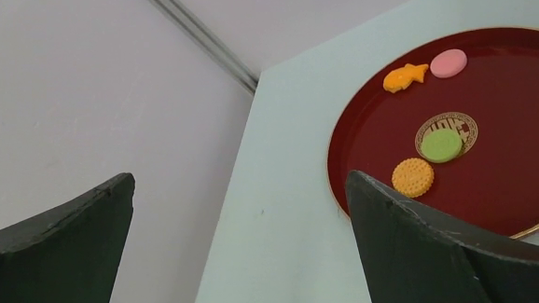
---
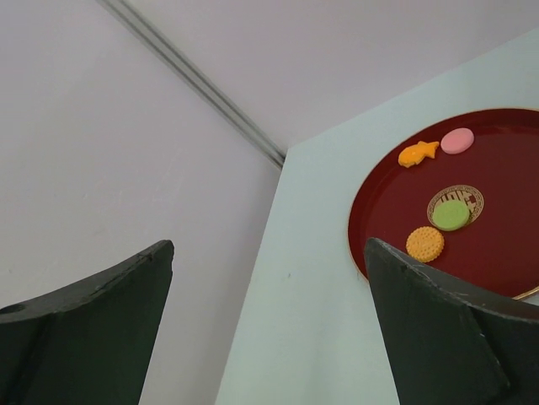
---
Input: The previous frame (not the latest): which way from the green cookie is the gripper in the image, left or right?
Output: left
